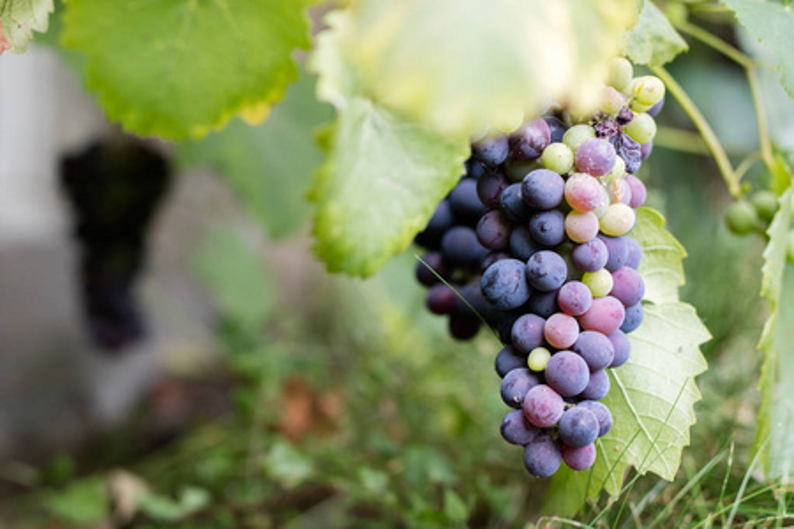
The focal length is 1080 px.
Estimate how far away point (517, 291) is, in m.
0.355
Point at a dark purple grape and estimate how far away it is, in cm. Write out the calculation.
Position in the image: (505, 284)
Opposite edges: (505, 260), (505, 309)
Size in the image = 309 - 260 = 49 px
Physical size ~ 1.6 cm
Distance = focal length * physical size / size in the image = 1080 * 1.6 / 49 = 35.3 cm
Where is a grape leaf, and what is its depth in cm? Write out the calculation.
Position in the image: (646, 388)
Opposite edges: (611, 494), (678, 244)
Size in the image = sqrt((678 - 611)**2 + (494 - 244)**2) = 259 px
Physical size ~ 9.0 cm
Distance = focal length * physical size / size in the image = 1080 * 9.0 / 259 = 37.5 cm
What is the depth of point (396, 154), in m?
0.334
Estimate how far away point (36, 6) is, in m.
0.367
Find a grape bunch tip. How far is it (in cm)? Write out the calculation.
Position in the image: (549, 263)
Opposite edges: (528, 471), (616, 59)
Size in the image = sqrt((616 - 528)**2 + (471 - 59)**2) = 421 px
Physical size ~ 13.9 cm
Distance = focal length * physical size / size in the image = 1080 * 13.9 / 421 = 35.7 cm
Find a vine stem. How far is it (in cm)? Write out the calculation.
Position in the image: (703, 131)
Opposite edges: (662, 67), (740, 196)
Size in the image = sqrt((740 - 662)**2 + (196 - 67)**2) = 151 px
Physical size ~ 6.1 cm
Distance = focal length * physical size / size in the image = 1080 * 6.1 / 151 = 43.6 cm
